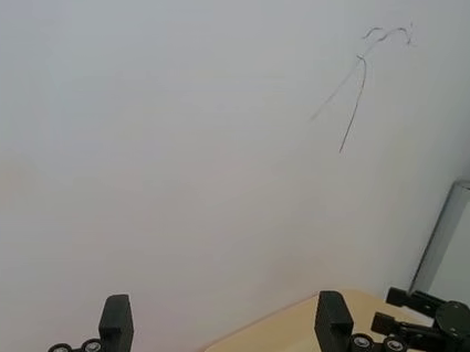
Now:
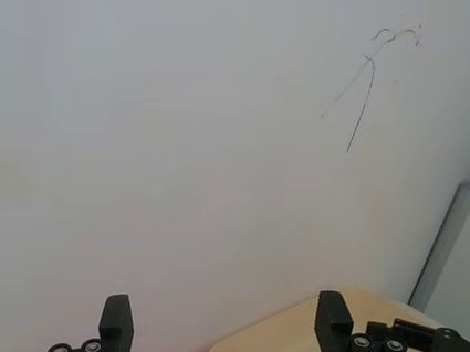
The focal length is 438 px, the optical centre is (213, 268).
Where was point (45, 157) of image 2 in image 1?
[31, 162]
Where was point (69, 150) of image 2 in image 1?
[55, 155]
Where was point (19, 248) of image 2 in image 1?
[6, 256]
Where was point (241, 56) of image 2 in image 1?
[230, 57]
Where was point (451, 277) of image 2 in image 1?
[447, 276]
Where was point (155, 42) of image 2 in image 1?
[142, 43]
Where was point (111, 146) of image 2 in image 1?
[98, 150]
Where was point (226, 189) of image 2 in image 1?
[217, 191]
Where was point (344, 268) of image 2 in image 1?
[339, 269]
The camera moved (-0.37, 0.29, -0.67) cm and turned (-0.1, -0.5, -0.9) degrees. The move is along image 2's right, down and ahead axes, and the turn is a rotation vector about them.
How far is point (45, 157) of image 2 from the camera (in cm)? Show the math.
In image 1: (31, 162)
Lens distortion: small
Corrected for the turn = (31, 162) rotated by (0.1, 0.5, 0.9) degrees = (37, 159)
Disparity in x = 37 - 45 = -8 px, too small to triangulate
Depth: about 31.8 cm
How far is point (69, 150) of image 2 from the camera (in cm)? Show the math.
In image 1: (55, 155)
Lens distortion: small
Corrected for the turn = (55, 155) rotated by (0.1, 0.5, 0.9) degrees = (61, 152)
Disparity in x = 61 - 69 = -8 px, too small to triangulate
Depth: about 32.6 cm
